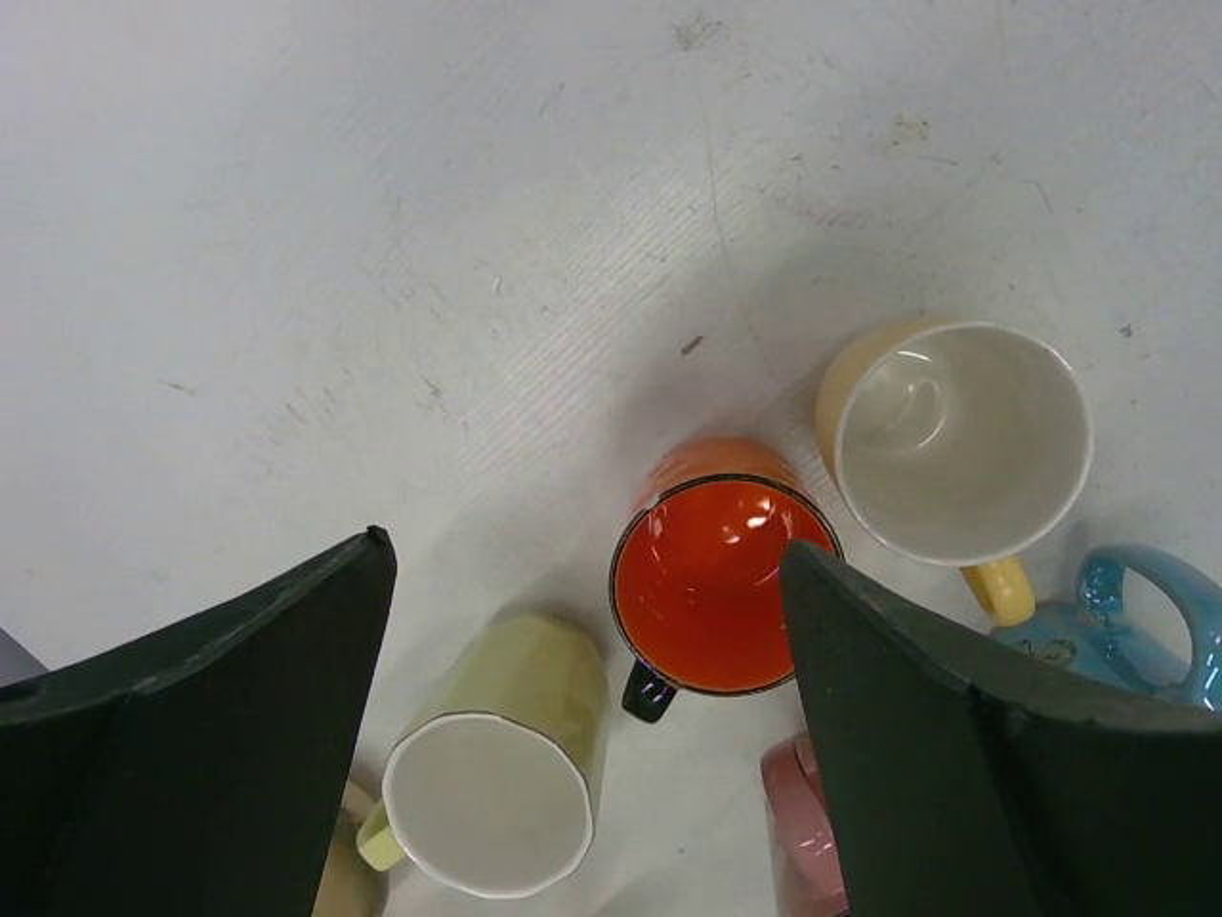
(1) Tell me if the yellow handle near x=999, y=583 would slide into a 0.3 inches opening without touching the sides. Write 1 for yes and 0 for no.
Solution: 0
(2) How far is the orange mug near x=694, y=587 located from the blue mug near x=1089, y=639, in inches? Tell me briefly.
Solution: Around 6.6 inches, point to point.
